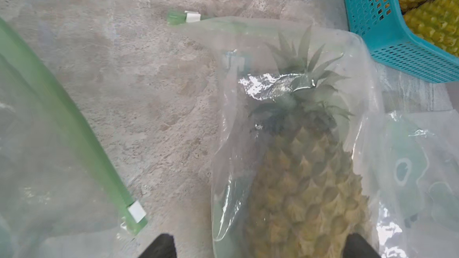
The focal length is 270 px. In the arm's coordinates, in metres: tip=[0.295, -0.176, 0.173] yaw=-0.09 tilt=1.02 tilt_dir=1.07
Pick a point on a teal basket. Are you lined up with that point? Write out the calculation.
Teal basket: pixel (368, 16)
Going straight down, the gripper lands at: (154, 230)
Error right in the image ≈ 0.273 m
Error up in the image ≈ 0.285 m
Image right, in the arm's axes = (cos(yaw), sin(yaw)) = (cos(-0.09), sin(-0.09)) = (0.996, -0.090)
Image up, in the arm's axes = (-sin(yaw), cos(yaw)) = (0.090, 0.996)
Move = error right × image right + error up × image up = 0.273 × (0.996, -0.090) + 0.285 × (0.090, 0.996) = (0.298, 0.259) m
New position = tip + move = (0.295, -0.176) + (0.298, 0.259) = (0.593, 0.083) m
Distance to move = √(0.298² + 0.259²) = 0.395 m
Lined up (within 0.02 m)? 0.395 ≥ 0.02, so no
